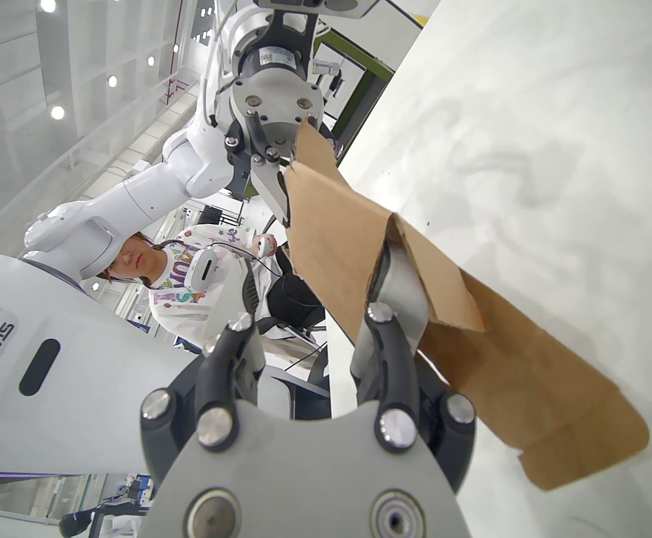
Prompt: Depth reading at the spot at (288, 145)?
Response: 193 millimeters

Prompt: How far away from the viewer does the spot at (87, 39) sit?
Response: 3597 millimeters

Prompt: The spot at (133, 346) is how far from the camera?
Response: 385 millimeters

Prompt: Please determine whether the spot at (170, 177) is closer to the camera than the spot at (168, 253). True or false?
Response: true

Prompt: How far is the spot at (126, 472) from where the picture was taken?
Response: 349 millimeters

